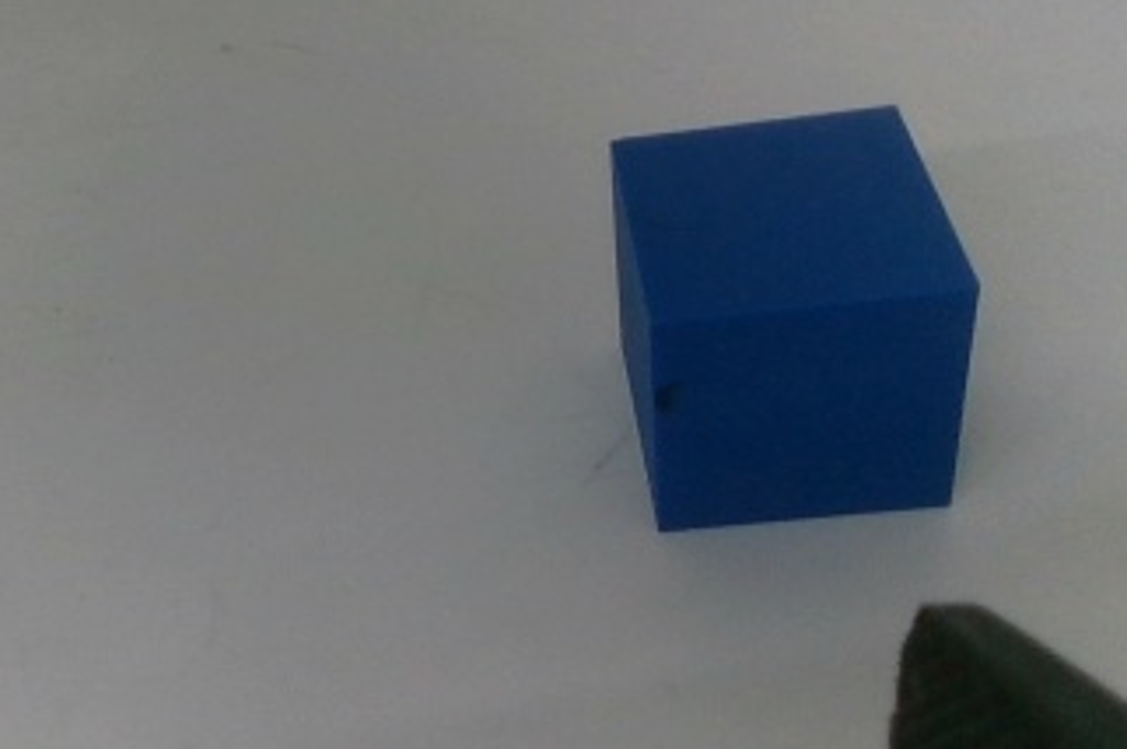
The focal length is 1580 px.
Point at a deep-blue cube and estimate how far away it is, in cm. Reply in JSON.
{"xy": [796, 267], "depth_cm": 25.2}
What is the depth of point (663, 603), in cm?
27.1
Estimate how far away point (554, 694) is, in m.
0.260
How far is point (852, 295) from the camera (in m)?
0.246
